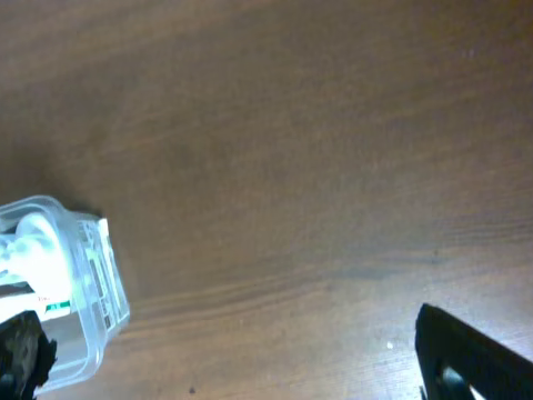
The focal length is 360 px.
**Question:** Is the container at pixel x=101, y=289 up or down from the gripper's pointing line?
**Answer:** down

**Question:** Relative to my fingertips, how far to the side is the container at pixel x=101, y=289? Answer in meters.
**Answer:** 0.088m left

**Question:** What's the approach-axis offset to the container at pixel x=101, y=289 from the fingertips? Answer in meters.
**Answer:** 0.149m

